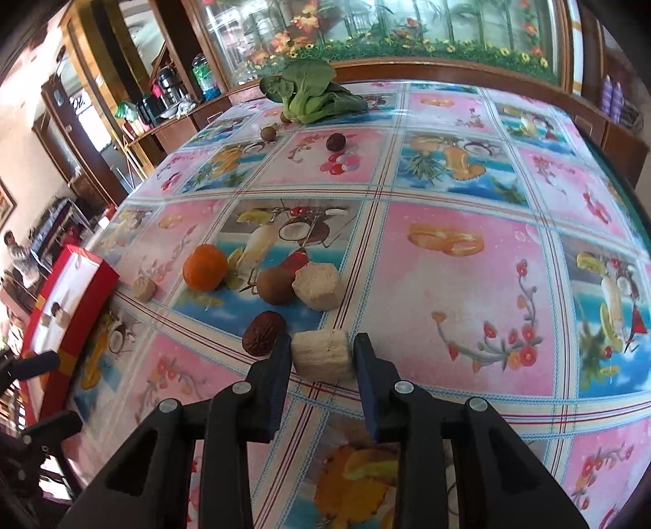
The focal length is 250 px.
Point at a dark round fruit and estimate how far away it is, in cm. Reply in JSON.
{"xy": [336, 142], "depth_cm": 23.2}
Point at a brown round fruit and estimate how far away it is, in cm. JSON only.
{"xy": [276, 285], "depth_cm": 13.6}
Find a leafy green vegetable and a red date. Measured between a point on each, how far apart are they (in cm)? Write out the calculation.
Leafy green vegetable: pixel (311, 95), depth ≈ 27.4 cm
Red date: pixel (263, 333), depth ≈ 12.7 cm
Offset in the image plane ≈ 27.3 cm
Depth offset = 27.4 − 12.7 = 14.7 cm
Total distance = √(offset in the image plane² + depth offset²) = √(27.3² + 14.7²) = 31.0 cm
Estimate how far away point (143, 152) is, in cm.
140.3
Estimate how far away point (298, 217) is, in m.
0.189
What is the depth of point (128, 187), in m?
2.655
